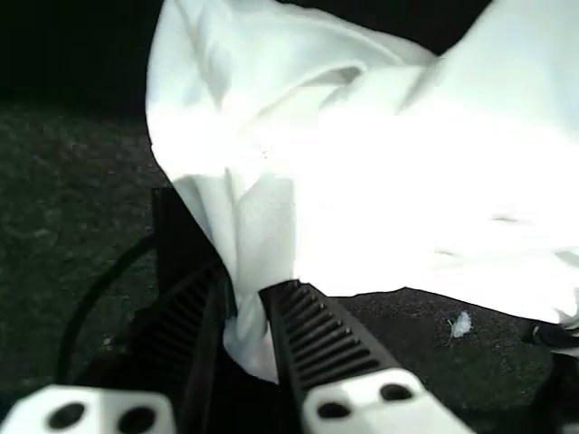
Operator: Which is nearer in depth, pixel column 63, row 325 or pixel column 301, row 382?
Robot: pixel column 301, row 382
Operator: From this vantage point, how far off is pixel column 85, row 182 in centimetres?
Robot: 13 centimeters
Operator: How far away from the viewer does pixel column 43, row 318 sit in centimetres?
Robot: 14 centimeters
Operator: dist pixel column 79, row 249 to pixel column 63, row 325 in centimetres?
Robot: 3 centimeters
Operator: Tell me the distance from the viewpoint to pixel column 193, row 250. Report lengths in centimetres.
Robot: 14 centimeters
